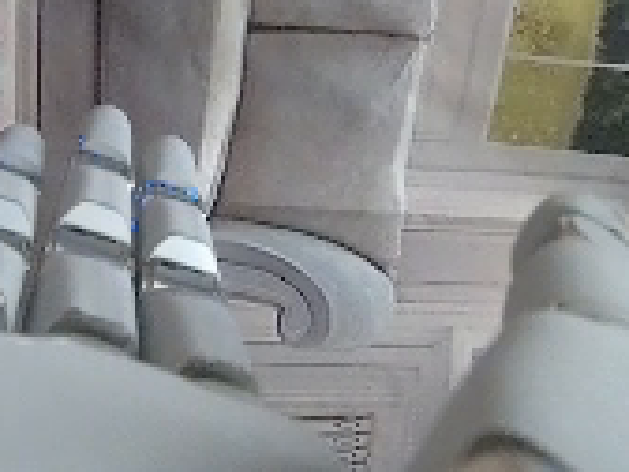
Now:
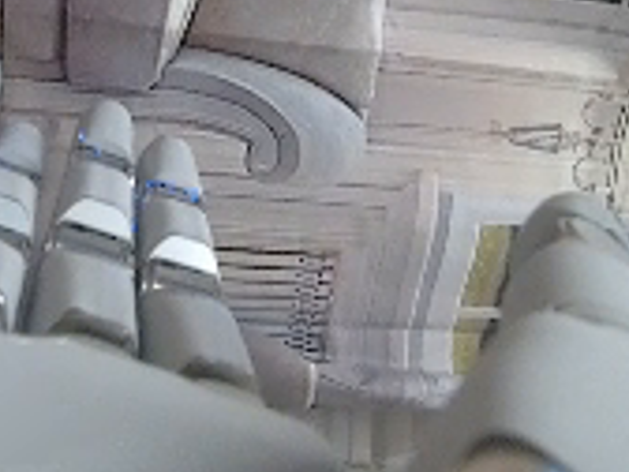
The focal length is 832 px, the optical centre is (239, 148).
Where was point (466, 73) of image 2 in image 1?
[488, 228]
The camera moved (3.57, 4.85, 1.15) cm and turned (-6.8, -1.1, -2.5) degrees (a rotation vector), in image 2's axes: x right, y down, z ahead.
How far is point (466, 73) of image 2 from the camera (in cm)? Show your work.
In image 1: (488, 228)
Lens distortion: small, but non-square pixels can throw off triangulation
Depth by eye ≈ 71.8 cm
